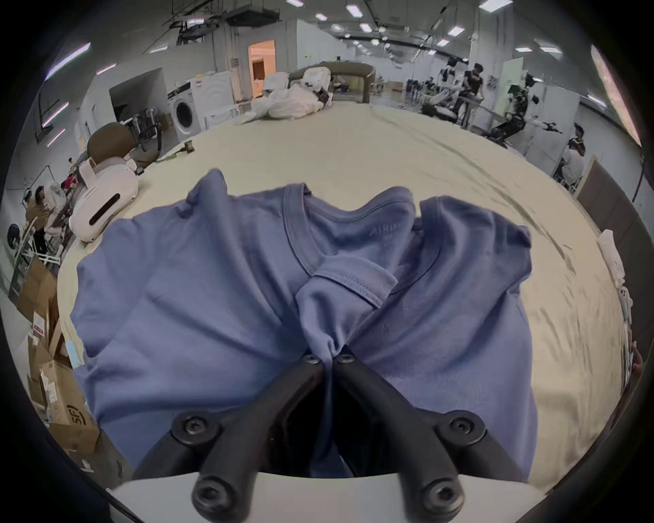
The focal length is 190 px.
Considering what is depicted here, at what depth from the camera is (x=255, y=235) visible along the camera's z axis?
172mm

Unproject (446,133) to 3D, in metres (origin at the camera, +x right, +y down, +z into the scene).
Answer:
(0.362, -0.390, 0.429)

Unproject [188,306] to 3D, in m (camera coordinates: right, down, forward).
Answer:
(-0.121, 0.039, 0.137)

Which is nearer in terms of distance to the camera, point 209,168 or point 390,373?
point 390,373

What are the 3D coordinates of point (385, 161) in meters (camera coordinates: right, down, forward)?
(0.084, -0.146, 0.248)

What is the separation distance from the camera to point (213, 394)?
0.348 feet

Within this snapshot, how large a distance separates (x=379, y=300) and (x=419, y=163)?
235mm

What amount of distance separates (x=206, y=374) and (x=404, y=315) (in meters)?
0.161

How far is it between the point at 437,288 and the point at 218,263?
0.195 m

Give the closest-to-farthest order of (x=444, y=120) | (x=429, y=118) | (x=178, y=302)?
1. (x=178, y=302)
2. (x=429, y=118)
3. (x=444, y=120)

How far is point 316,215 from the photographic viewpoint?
0.190 metres

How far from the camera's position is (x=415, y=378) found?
11.7 cm

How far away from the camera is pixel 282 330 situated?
0.137 metres

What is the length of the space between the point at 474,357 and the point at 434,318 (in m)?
0.054

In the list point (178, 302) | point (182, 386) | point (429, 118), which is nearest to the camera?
point (182, 386)

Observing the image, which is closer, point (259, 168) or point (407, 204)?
point (407, 204)

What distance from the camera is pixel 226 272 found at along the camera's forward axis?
0.156 m

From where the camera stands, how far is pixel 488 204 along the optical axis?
0.646ft

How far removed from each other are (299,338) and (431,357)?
0.101 meters

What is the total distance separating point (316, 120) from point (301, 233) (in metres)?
0.419

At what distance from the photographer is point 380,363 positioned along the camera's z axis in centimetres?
12.3

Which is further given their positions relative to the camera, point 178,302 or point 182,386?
point 178,302

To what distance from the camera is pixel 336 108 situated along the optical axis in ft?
1.837
